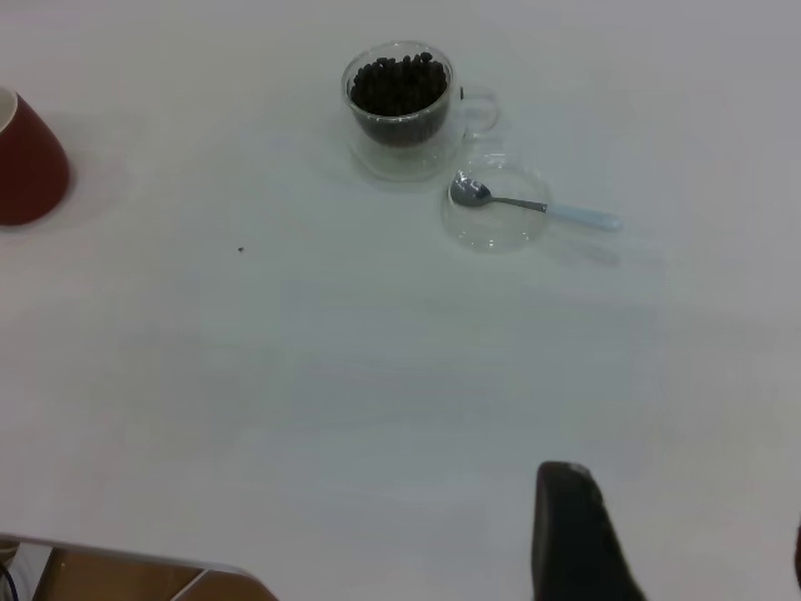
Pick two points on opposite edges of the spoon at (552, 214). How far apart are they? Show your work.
Physical size ≈ 12.6 cm
Endpoints: (451, 185), (608, 230)
Size in pixels = sqrt((608 - 451)^2 + (230 - 185)^2) = 163 px
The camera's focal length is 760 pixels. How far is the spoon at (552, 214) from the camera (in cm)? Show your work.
Distance = focal length * physical size / size in pixels = 760 * 12.6 / 163 = 58.7 cm
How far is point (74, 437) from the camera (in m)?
0.530
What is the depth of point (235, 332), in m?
0.561
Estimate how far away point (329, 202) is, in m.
0.618
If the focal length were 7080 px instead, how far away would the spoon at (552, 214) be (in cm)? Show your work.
Distance = focal length * physical size / size in pixels = 7080 * 12.6 / 163 = 547.3 cm
